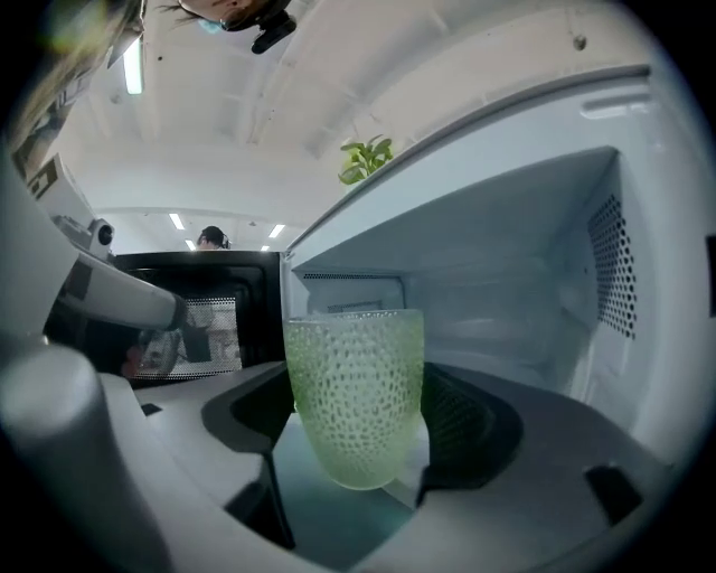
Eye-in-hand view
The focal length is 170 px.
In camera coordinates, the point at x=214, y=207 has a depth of 1898 millimetres.
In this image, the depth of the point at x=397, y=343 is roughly 64 millimetres.
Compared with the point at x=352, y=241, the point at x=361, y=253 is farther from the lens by 42 millimetres.
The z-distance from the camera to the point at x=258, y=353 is 206 millimetres.
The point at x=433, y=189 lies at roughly 71 millimetres from the camera.
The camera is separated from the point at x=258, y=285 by 210 millimetres.
